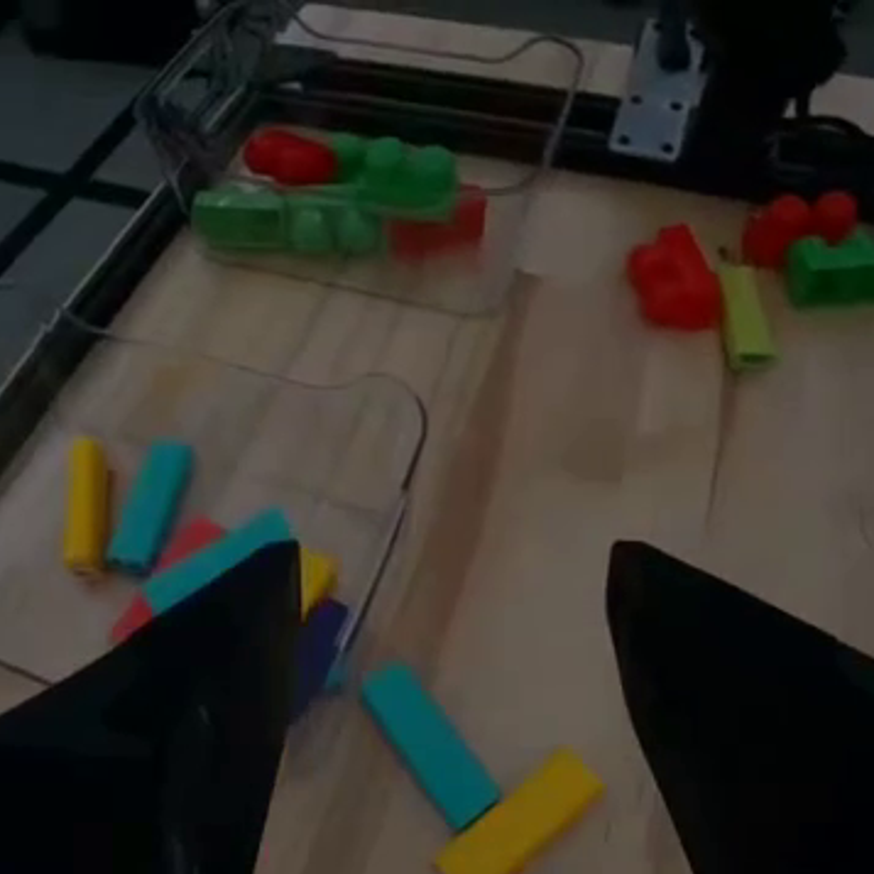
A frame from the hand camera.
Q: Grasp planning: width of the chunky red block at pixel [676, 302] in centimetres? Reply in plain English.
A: The chunky red block at pixel [676, 302] is approximately 4.4 centimetres in width.
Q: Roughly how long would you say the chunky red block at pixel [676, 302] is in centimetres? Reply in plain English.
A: At full length, the chunky red block at pixel [676, 302] measures close to 6.4 centimetres.
